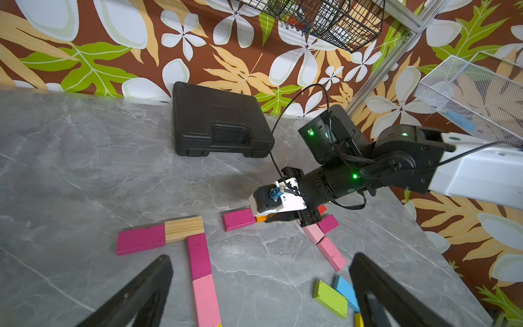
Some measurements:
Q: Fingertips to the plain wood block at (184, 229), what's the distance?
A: approx. 25.0 centimetres
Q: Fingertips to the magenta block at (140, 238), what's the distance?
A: approx. 25.7 centimetres
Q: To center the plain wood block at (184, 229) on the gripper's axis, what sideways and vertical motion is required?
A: 12.7 centimetres left, then 14.3 centimetres down
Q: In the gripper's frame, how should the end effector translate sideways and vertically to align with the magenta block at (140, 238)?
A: 17.7 centimetres left, then 13.1 centimetres down
